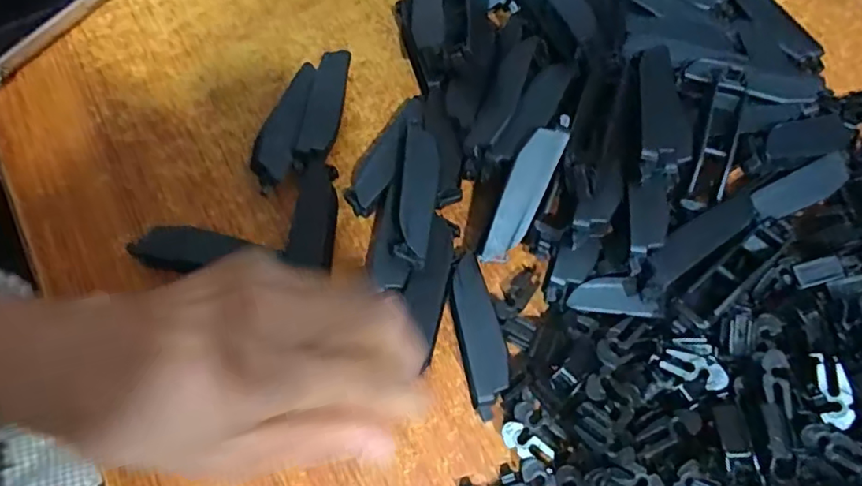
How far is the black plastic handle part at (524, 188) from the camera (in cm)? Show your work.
Edges: (561, 116), (496, 261)
Real span ≈ 7.3 cm
Apparent span = √((561 - 496)² + (261 - 116)²) = 159 px
Focal length ≈ 570 px
Distance = focal length · real span / apparent span = 570 · 7.3 / 159 = 26.2 cm
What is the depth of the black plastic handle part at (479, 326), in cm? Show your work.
Edges: (456, 262), (492, 417)
Real span ≈ 7.2 cm
Apparent span = √((492 - 456)² + (417 - 262)²) = 159 px
Distance = focal length · real span / apparent span = 570 · 7.2 / 159 = 25.8 cm
